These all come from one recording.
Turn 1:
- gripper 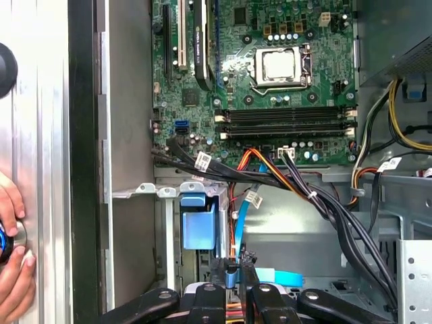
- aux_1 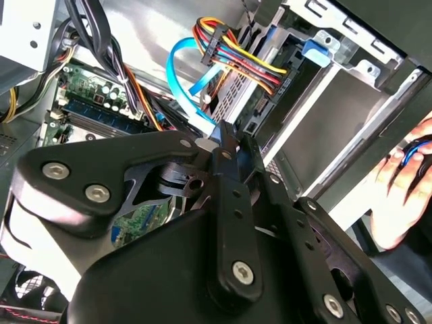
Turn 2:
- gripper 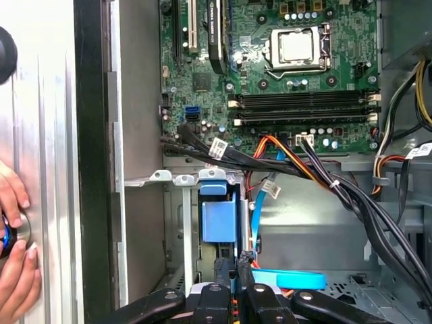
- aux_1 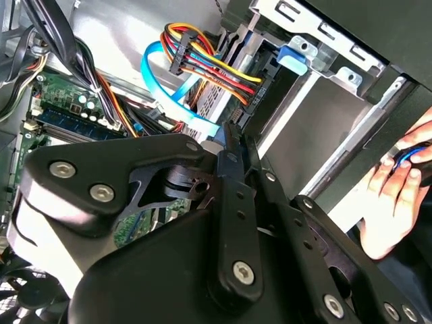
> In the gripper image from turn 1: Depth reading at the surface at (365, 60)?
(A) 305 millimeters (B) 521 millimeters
(A)
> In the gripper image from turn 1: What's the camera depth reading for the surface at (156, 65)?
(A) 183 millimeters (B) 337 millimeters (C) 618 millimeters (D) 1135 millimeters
(B)
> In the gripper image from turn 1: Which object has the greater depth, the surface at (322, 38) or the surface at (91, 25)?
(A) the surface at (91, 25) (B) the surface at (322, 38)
(B)
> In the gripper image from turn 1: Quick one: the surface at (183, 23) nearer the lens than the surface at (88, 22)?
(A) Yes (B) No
(B)
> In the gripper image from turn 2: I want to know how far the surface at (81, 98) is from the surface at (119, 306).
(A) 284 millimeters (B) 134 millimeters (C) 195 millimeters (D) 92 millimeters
(B)
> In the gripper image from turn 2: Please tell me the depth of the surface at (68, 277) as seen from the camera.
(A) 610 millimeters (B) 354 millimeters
(B)
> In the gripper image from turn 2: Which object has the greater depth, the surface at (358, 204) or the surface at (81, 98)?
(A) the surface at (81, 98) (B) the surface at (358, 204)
(B)
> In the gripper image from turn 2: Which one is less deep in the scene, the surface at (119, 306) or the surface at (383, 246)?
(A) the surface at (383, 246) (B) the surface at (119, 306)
(B)
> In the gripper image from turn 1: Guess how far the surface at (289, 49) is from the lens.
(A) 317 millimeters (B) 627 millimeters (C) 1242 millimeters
(A)
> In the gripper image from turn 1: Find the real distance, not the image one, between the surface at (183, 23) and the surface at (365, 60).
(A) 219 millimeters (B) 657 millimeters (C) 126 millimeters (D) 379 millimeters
(A)
